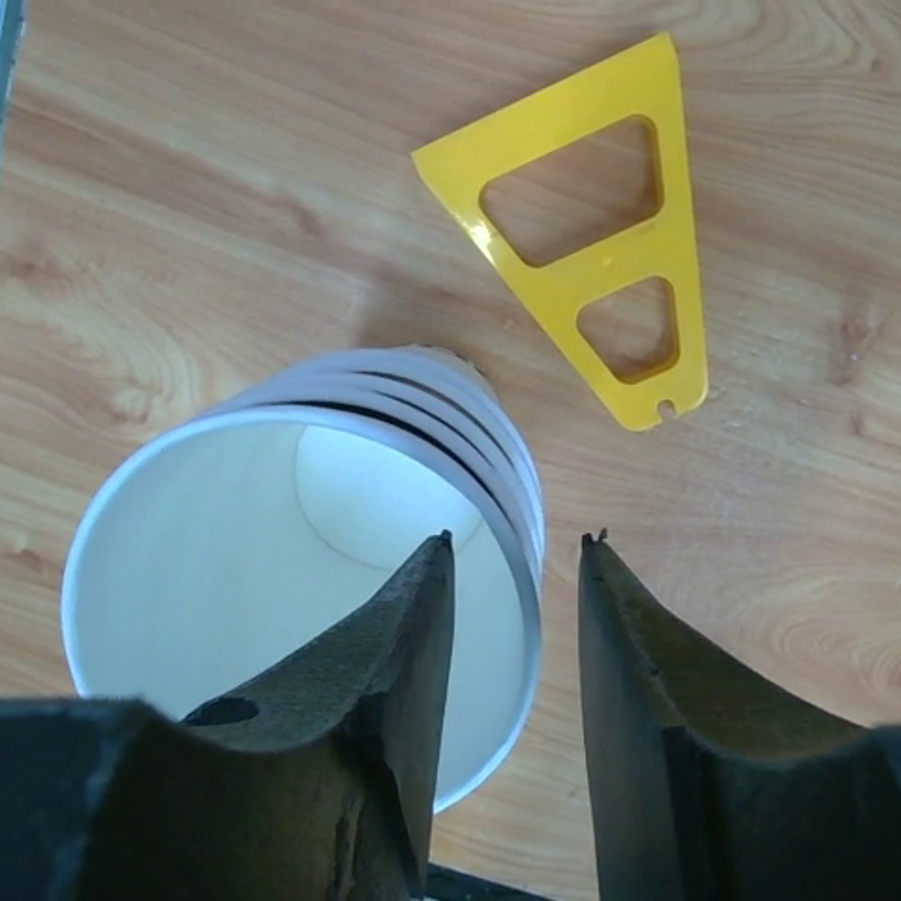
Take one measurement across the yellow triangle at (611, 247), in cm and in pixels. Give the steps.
Real size ~ 12.4 cm
Opposite edges: (538, 92), (689, 410)
Size in the image = sqrt((689 - 538)**2 + (410 - 92)**2) = 352 px
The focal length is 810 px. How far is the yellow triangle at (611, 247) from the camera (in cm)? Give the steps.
Distance from the camera = focal length * real size / size in the image = 810 * 12.4 / 352 = 28.5 cm
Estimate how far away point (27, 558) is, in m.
0.34
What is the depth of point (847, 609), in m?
0.34
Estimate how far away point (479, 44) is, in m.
0.28
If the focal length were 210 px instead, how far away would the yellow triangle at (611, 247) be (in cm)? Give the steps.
Distance from the camera = focal length * real size / size in the image = 210 * 12.4 / 352 = 7.4 cm
